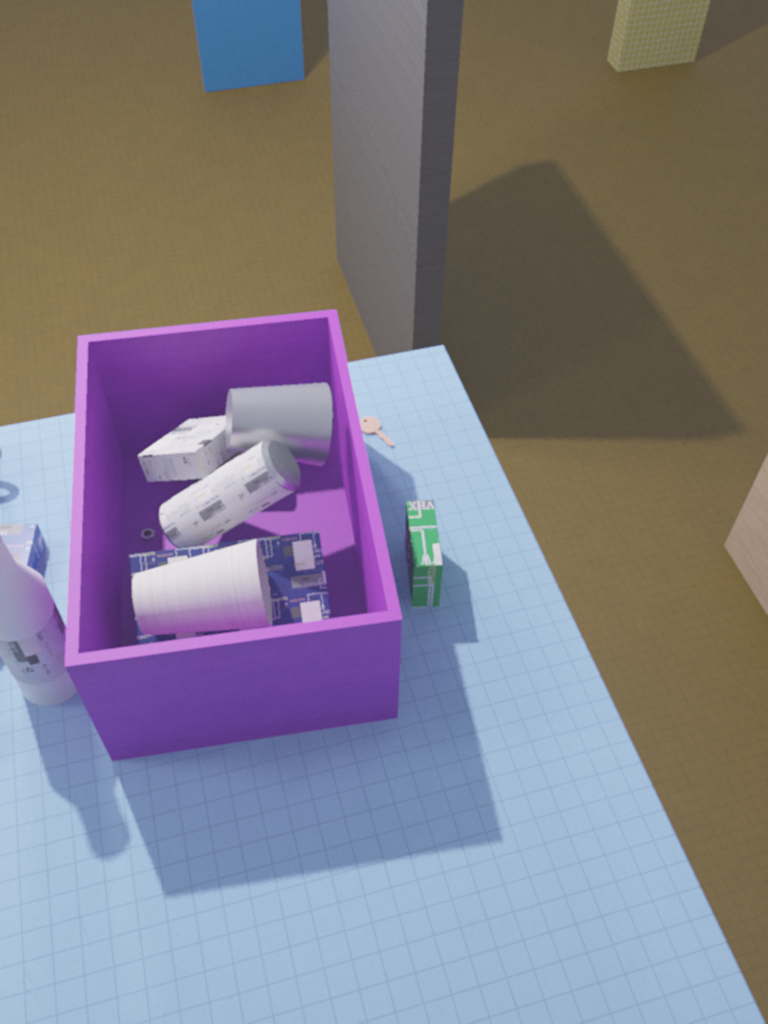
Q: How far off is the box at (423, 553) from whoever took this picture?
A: About 923mm
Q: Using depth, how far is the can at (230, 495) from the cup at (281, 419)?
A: About 84mm
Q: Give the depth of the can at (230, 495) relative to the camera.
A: About 865mm
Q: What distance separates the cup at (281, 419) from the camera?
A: About 884mm
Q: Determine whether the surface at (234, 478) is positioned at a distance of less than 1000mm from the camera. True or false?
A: True
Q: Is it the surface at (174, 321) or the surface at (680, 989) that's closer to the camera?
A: The surface at (680, 989)
